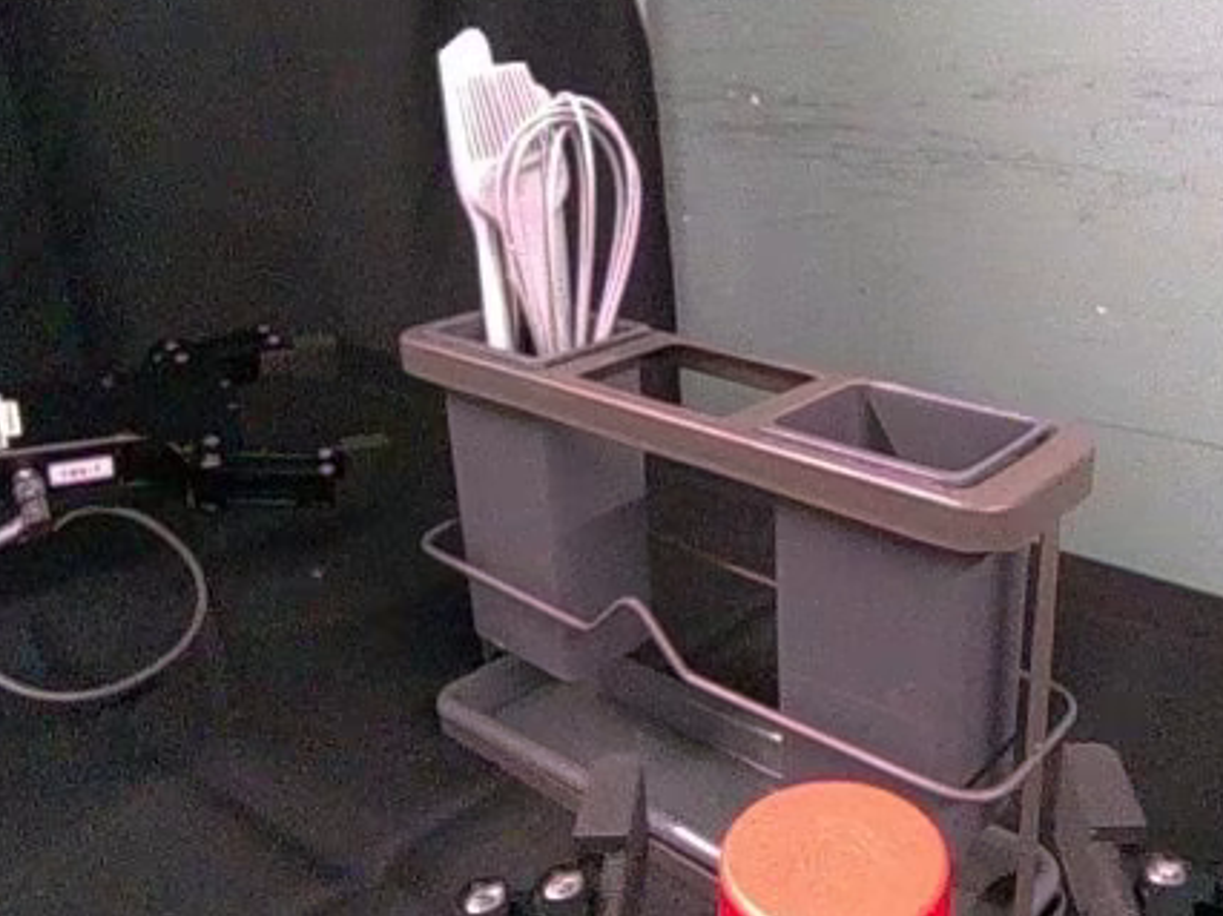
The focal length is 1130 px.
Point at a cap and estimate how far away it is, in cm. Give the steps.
Location: (836, 888)
Edge pixels: (718, 911), (950, 902)
Size in pixels = √((950 - 718)² + (911 - 902)²) = 232 px
Actual size ≈ 2.8 cm
Depth = focal length × actual size / size in pixels = 1130 × 2.8 / 232 = 13.6 cm
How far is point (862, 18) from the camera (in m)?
0.876
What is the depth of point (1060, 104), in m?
0.805
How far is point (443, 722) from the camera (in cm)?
43.0
